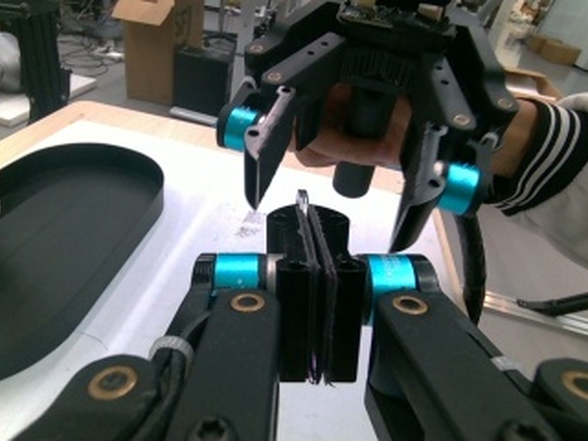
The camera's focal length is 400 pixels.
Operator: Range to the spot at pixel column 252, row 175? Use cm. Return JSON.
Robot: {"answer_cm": 14}
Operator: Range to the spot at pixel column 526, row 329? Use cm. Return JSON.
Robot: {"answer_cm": 134}
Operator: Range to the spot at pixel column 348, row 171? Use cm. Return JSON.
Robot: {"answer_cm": 25}
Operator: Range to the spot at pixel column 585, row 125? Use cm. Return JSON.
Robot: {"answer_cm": 23}
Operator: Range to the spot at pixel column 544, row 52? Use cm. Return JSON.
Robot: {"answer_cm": 408}
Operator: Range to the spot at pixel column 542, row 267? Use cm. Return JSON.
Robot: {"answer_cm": 167}
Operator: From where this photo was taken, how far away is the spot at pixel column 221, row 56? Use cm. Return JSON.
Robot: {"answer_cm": 198}
